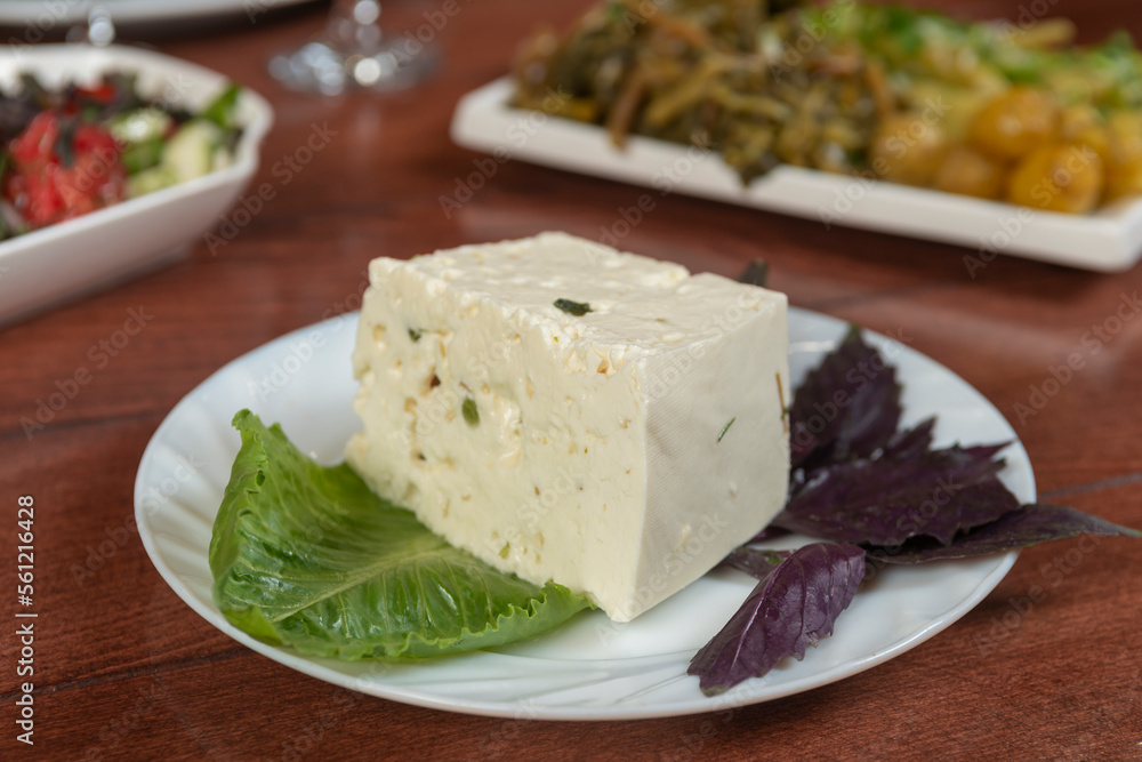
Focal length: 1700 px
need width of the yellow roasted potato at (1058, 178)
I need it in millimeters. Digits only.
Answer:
32
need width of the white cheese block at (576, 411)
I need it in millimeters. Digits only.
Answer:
78
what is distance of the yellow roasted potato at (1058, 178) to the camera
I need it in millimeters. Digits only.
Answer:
567
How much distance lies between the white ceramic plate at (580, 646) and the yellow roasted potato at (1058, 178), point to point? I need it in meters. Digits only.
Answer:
0.284
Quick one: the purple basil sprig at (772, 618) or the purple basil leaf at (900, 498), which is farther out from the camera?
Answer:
purple basil leaf
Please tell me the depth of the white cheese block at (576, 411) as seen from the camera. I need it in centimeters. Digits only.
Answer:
37.3
